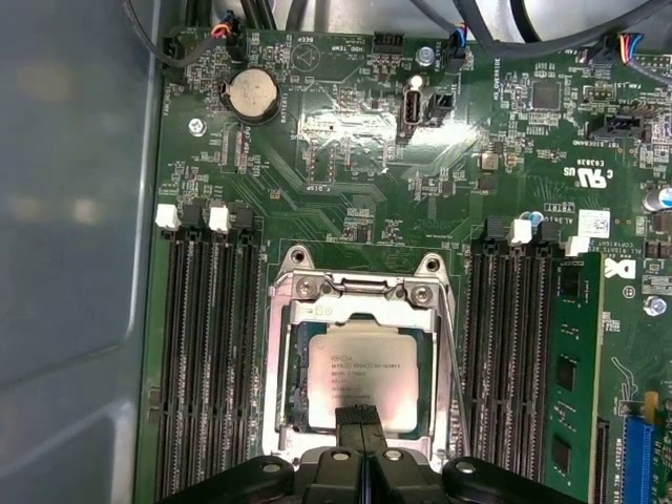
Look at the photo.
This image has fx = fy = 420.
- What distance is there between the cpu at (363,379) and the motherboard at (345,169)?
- 86 mm
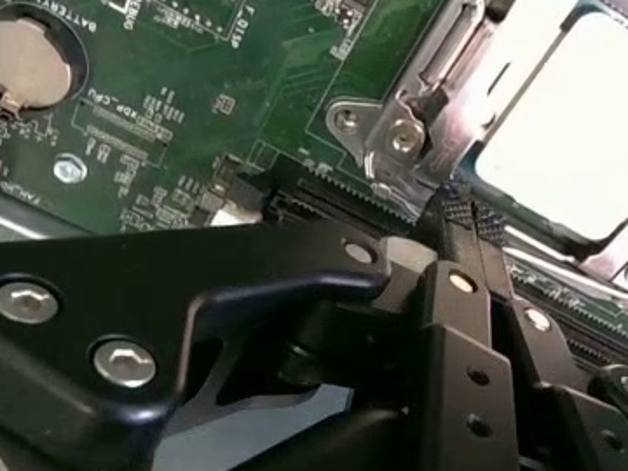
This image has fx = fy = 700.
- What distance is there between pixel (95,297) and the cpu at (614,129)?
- 112 mm
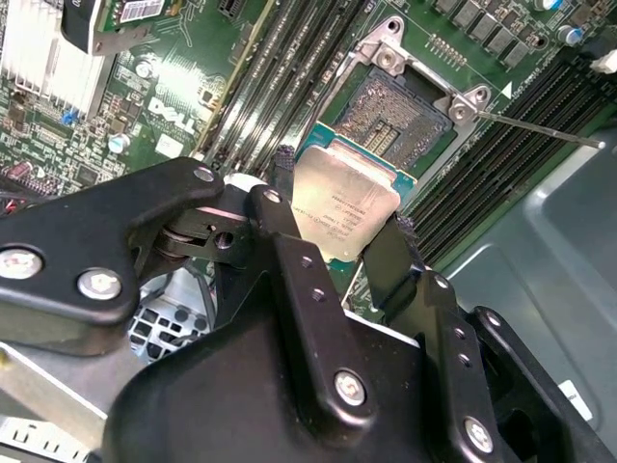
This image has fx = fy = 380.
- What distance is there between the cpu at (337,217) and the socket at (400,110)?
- 80 mm
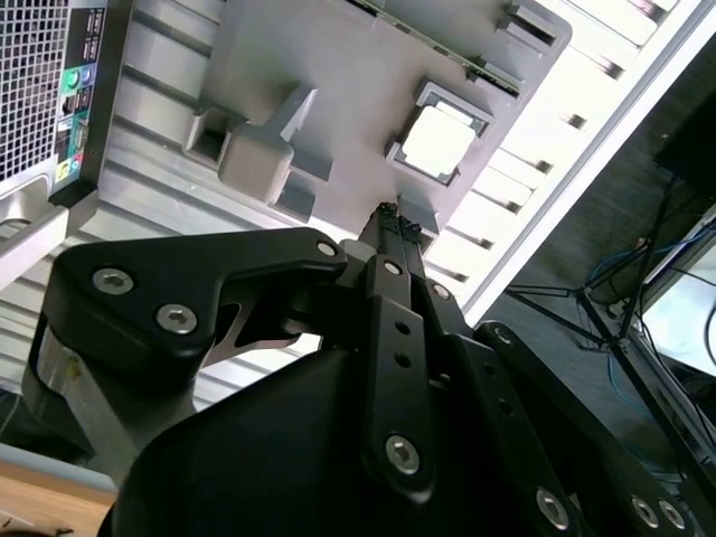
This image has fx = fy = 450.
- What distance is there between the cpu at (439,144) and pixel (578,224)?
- 1133 mm
